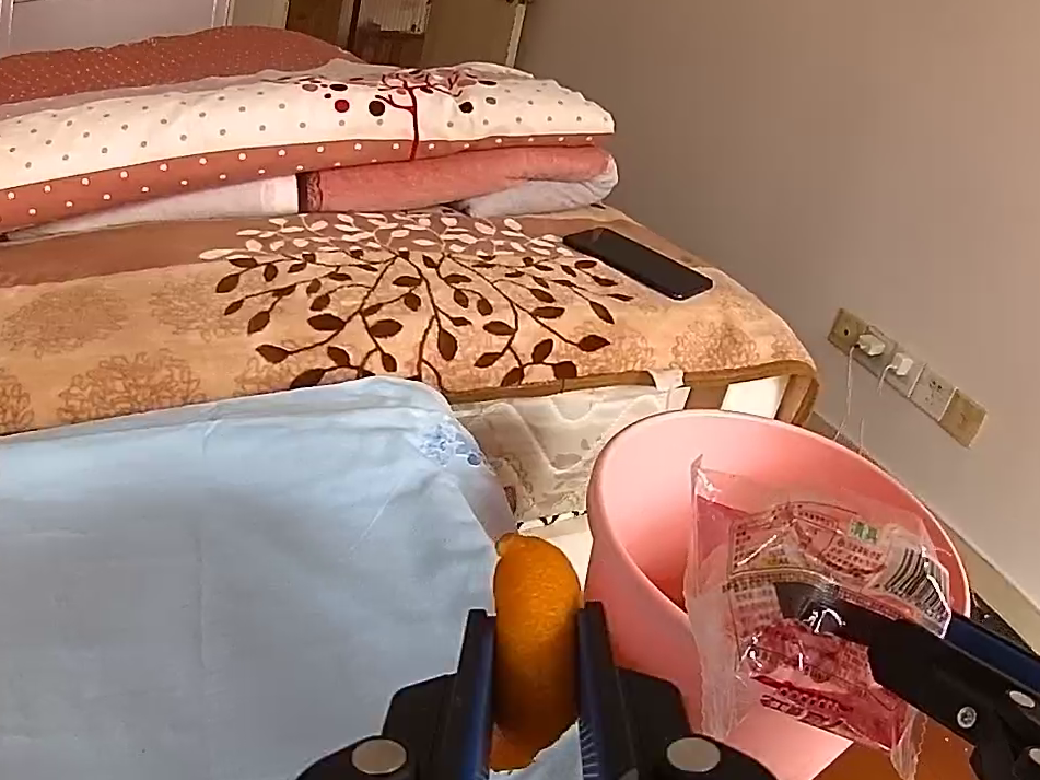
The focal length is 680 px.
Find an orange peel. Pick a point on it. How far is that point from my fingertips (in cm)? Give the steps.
Where the fingertips would meet: pixel (533, 630), depth ≈ 13.1 cm
Orange peel: pixel (534, 629), depth ≈ 10.9 cm
Ahead = object depth − fingertip depth = 10.9 − 13.1 = -2.2 cm
Right of the fingertips ≈ 0.0 cm
Down from the fingertips ≈ -0.6 cm
Total distance = √(ahead² + right² + down²) = √((-2.2)² + 0.0² + (-0.6)²) = 2.3 cm
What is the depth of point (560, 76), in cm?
218.9
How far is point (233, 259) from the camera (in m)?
0.508
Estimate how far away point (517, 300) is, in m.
0.556
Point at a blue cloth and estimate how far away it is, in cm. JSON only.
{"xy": [93, 608], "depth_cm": 24.7}
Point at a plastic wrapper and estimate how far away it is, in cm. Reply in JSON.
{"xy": [815, 608], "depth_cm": 15.4}
